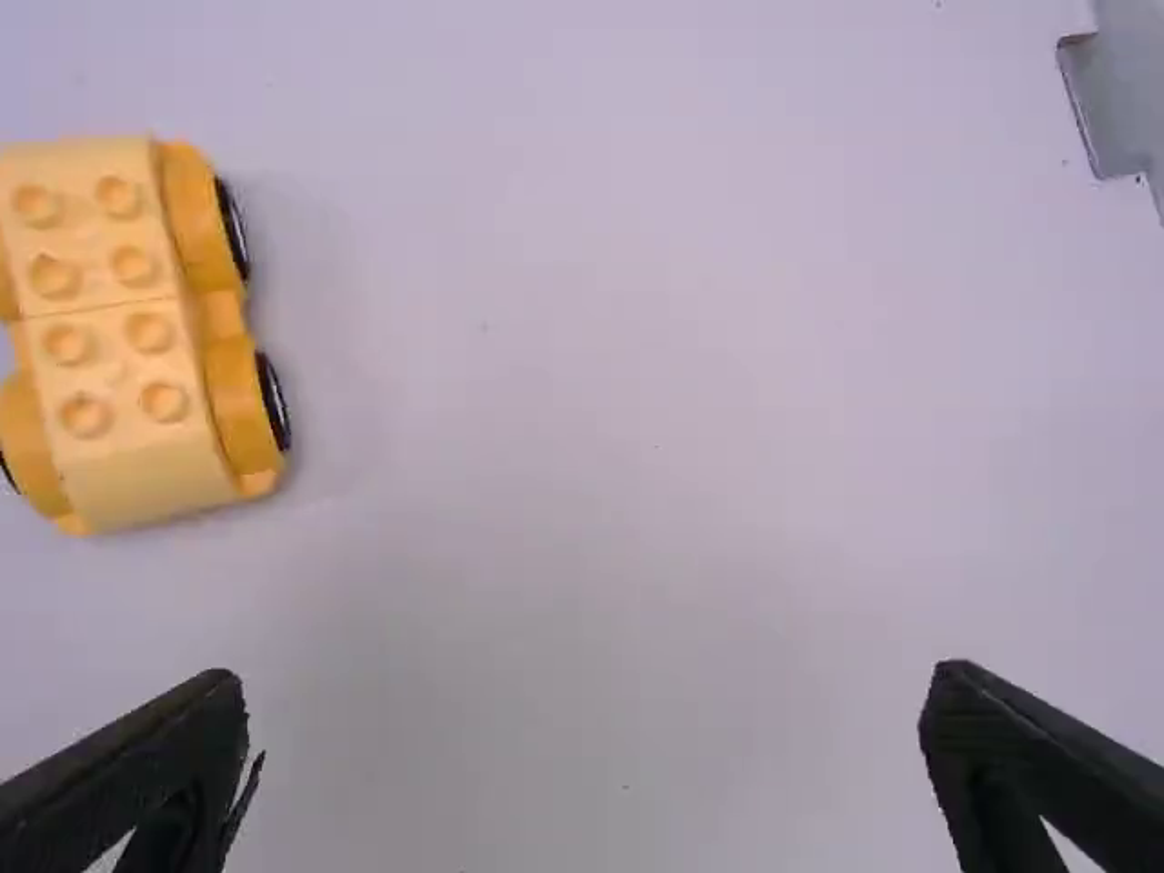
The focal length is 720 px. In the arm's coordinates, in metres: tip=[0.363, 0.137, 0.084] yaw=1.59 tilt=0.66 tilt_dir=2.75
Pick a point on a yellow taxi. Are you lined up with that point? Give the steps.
Yellow taxi: pixel (128, 348)
Spot straight below the gripper: (469, 619)
Offset right in the image: about -0.083 m
Offset up in the image: about 0.065 m
Image right, in the arm's axes = (cos(yaw), sin(yaw)) = (cos(1.59), sin(1.59)) = (-0.019, 1.000)
Image up, in the arm's axes = (-sin(yaw), cos(yaw)) = (-1.000, -0.019)
Move = offset right * image right + offset up * image up = -0.083 * (-0.019, 1.000) + 0.065 * (-1.000, -0.019) = (-0.063, -0.084) m
New position = tip + move = (0.363, 0.137) + (-0.063, -0.084) = (0.300, 0.053) m
Length of the move = sqrt((-0.063)^2 + (-0.084)^2) = 0.105 m
Lined up (within 0.02 m)? 0.105 >= 0.02, so no
